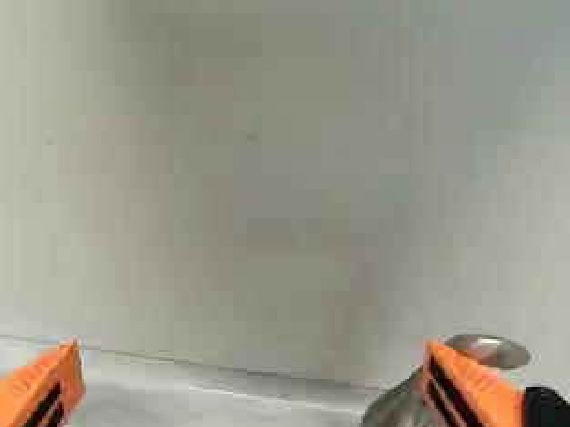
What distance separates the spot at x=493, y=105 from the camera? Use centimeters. The camera is 23.3 centimeters from the spot at x=493, y=105.
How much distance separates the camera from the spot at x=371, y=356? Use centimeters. The depth is 32.5 centimeters.
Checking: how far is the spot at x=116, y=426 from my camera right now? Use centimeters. 35.4 centimeters from the camera.
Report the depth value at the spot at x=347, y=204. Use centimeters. 26.9 centimeters from the camera.
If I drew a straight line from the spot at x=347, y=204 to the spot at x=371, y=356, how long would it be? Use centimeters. Approximately 12.9 centimeters.
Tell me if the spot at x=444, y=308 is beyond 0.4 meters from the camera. nope
